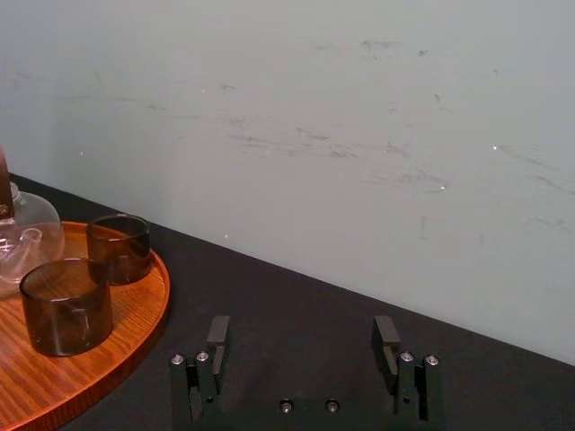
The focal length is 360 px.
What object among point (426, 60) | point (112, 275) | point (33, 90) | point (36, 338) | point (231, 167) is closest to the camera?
point (36, 338)

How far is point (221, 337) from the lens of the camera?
0.162 m

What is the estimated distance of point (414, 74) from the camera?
0.362 m

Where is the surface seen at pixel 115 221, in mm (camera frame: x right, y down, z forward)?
(-207, 0, 419)

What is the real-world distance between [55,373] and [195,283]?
0.173 meters

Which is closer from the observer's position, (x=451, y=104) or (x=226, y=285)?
(x=451, y=104)

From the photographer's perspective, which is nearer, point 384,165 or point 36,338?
point 36,338

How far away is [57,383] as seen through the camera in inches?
10.85

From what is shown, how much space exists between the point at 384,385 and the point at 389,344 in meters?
0.192

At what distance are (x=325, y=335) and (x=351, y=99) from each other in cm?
26.1

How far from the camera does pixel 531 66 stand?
1.054ft

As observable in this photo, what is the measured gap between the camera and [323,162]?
43.3 centimetres

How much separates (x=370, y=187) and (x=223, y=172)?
0.206 meters

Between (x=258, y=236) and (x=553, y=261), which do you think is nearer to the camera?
(x=553, y=261)

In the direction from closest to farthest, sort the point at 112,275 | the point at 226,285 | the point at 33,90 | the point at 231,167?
the point at 112,275 < the point at 226,285 < the point at 231,167 < the point at 33,90

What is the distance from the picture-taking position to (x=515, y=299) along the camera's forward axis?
393 millimetres

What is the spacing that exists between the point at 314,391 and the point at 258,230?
24.7cm

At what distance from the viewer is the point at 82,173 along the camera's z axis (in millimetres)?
612

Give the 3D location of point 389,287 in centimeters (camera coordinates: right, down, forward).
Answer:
(12.7, 8.5, 45.0)

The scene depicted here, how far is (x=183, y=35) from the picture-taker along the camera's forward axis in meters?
0.455

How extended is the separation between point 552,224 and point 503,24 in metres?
0.200

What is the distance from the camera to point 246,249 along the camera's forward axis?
52.0 centimetres

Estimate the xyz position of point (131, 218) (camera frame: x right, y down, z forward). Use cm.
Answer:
(-19.0, -0.3, 42.4)
